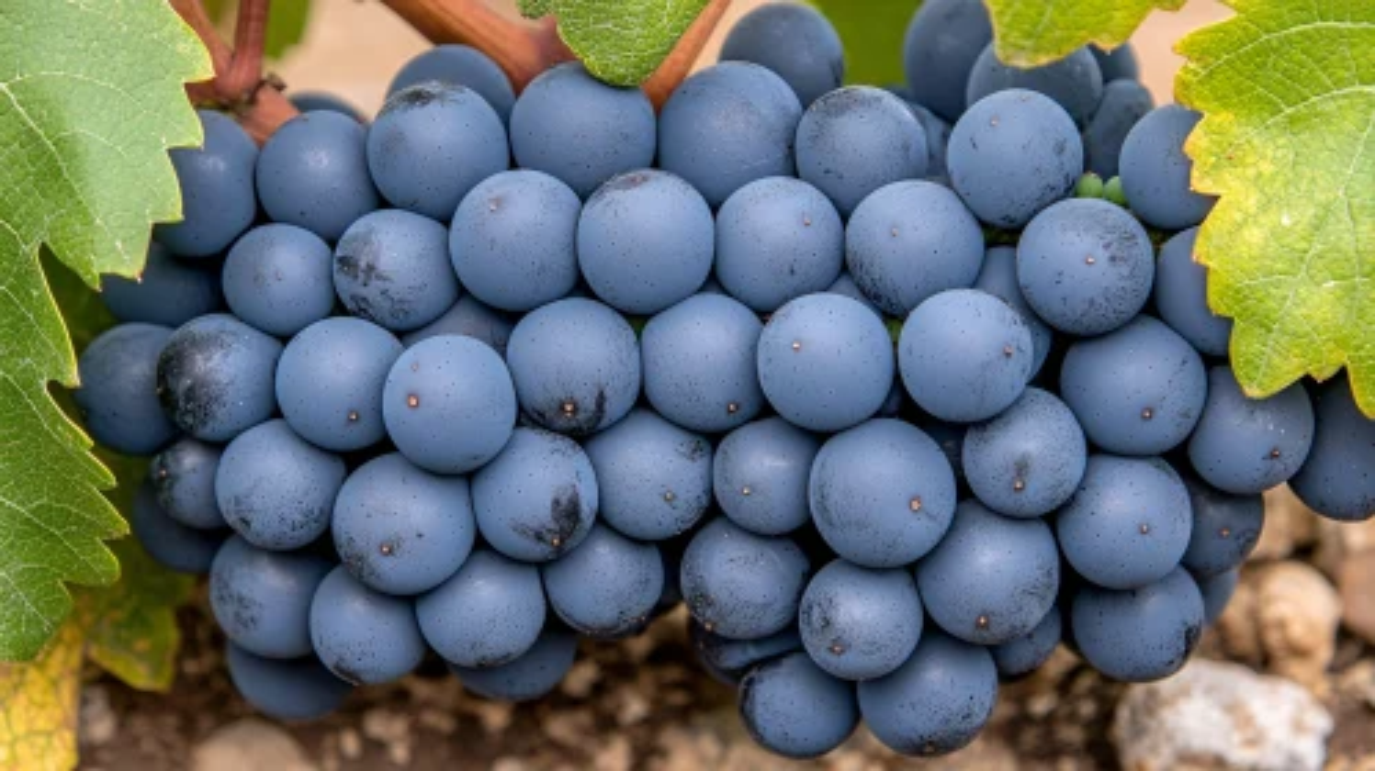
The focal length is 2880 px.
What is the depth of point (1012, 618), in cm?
29.6
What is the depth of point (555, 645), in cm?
32.1
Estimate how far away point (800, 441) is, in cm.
30.0
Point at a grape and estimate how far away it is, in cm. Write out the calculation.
Position in the image: (883, 494)
Endpoints: (830, 439), (932, 546)
Size in the image = sqrt((932 - 830)**2 + (546 - 439)**2) = 148 px
Actual size ~ 1.5 cm
Depth = focal length * actual size / size in the image = 2880 * 1.5 / 148 = 29.2 cm
